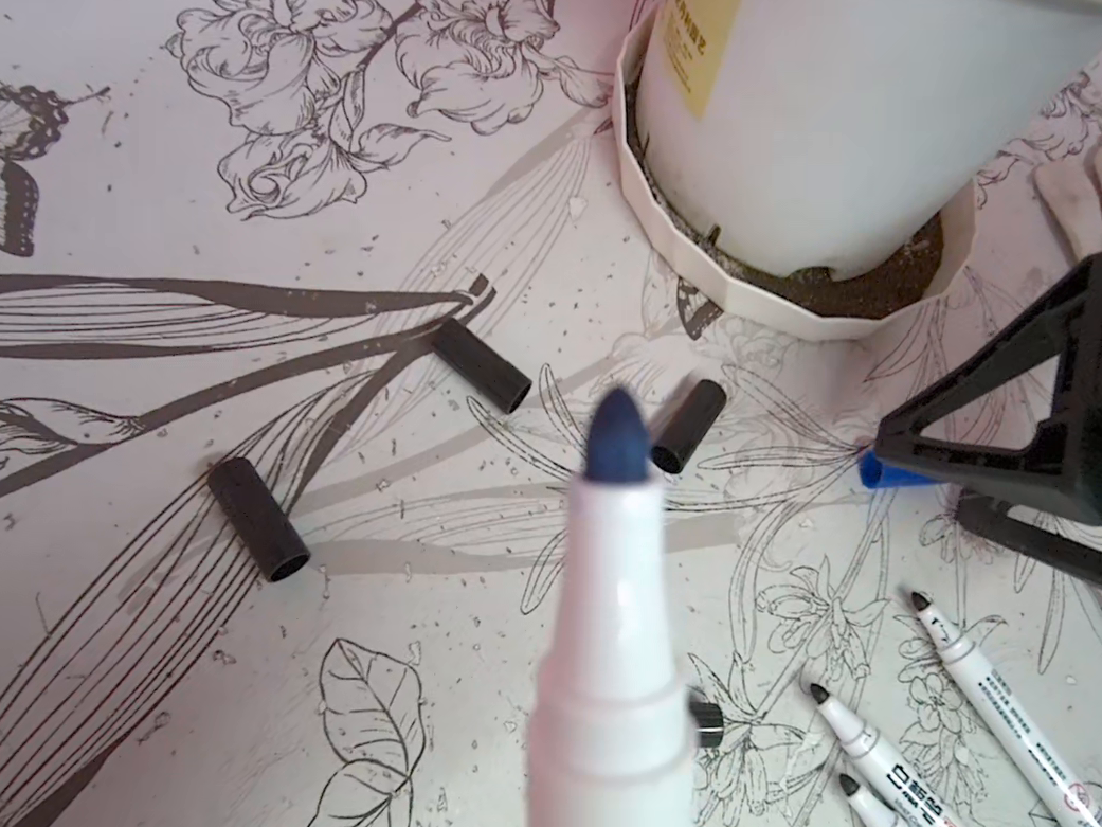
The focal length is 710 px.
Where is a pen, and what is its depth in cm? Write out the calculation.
Pixel: (612, 730)
Endpoints: (527, 773), (693, 776)
Apparent span = √((693 - 527)² + (776 - 773)²) = 166 px
Real span ≈ 1.3 cm
Distance from the camera = focal length × real span / apparent span = 710 × 1.3 / 166 = 5.6 cm
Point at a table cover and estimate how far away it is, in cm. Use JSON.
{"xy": [62, 774], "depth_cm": 18.5}
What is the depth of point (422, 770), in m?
0.207
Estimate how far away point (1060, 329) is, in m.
0.197
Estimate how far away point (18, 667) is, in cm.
18.9
